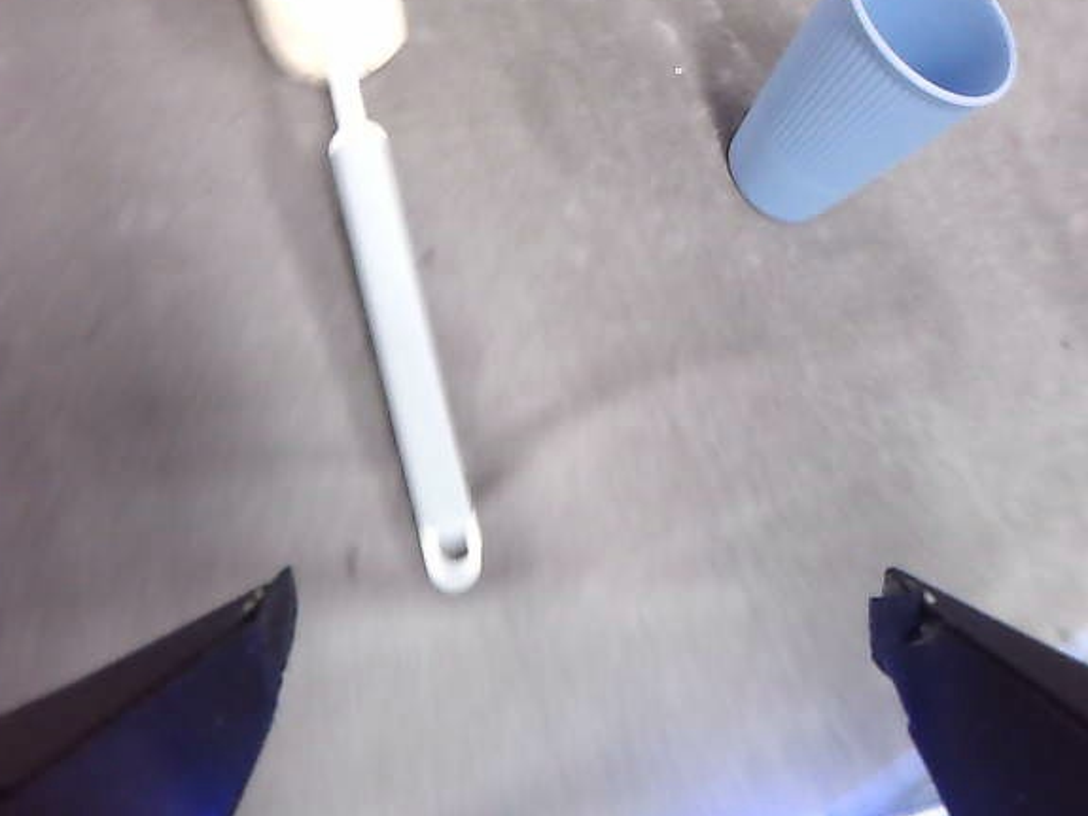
<question>Panning a tight window horizontally from the handle toward the cup: is that a pan to the left or right?</question>
<answer>right</answer>
<question>If a robot misplaced the handle onto the cup's location, which direction in the image fixes it, left or right?</question>
<answer>left</answer>
